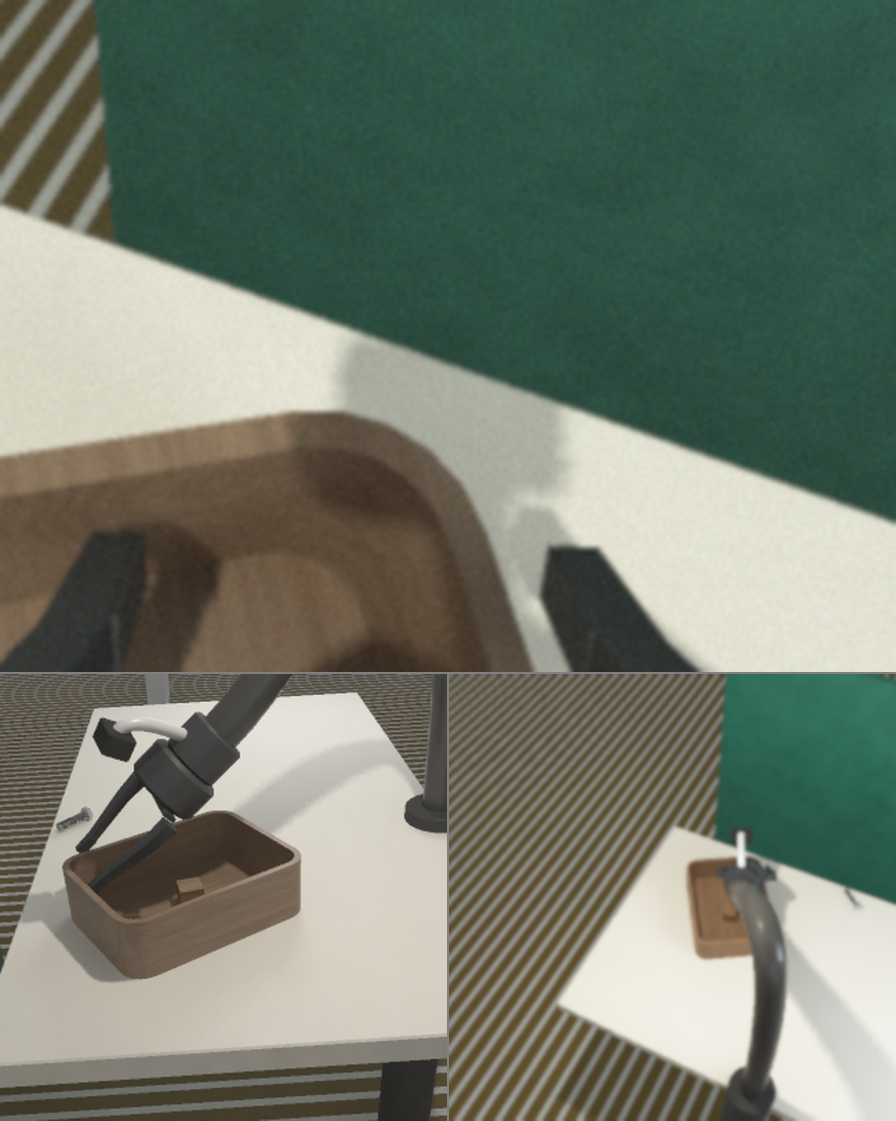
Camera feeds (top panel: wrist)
If you measured straight from the spot at pixel column 375, row 158 to the spot at pixel column 395, row 227 with a ruler, what would you get, in m? 0.073 metres
how far is the spot at pixel column 375, row 478 from the spot at pixel column 562, row 391 in real life
(Unit: m) 0.683 metres
For this image, determine the depth of the spot at pixel column 375, row 158. (Unit: m) 0.624 metres
Is the spot at pixel column 395, row 227 further away from the camera than the spot at pixel column 375, row 478? yes
So how far away from us is the spot at pixel column 562, row 391 in this picture, in m? 0.821 metres
